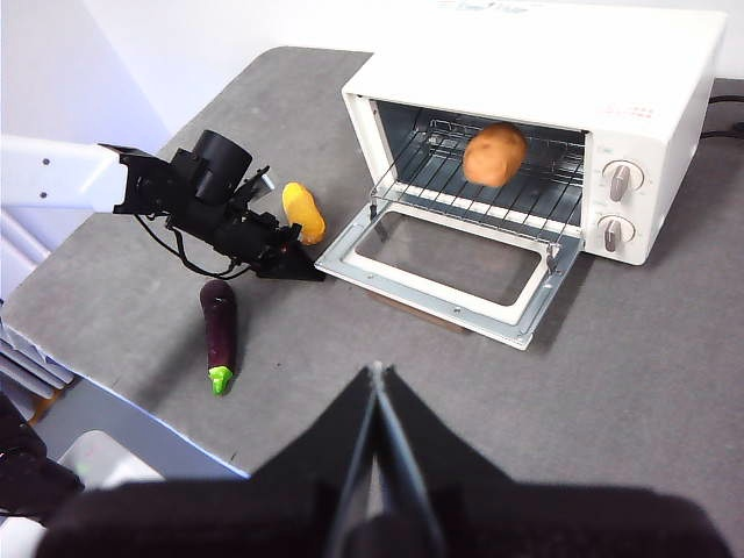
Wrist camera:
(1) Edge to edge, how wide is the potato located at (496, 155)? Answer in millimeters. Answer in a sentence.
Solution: The true width of the potato located at (496, 155) is 81 mm.
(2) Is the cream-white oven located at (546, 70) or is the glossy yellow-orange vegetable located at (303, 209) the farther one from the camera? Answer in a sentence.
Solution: From the camera's viewpoint, the farther of the cream-white oven located at (546, 70) and the glossy yellow-orange vegetable located at (303, 209) is the glossy yellow-orange vegetable.
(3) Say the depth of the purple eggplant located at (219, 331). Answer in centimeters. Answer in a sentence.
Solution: The camera is separated from the purple eggplant located at (219, 331) by 66.4 cm.
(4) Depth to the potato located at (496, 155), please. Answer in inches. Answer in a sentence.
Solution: The potato located at (496, 155) lies at roughly 23.1 in from the camera.
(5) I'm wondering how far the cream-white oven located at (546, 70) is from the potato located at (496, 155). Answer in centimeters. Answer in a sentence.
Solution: The segment joining the potato located at (496, 155) and the cream-white oven located at (546, 70) has a length of 9.8 cm.
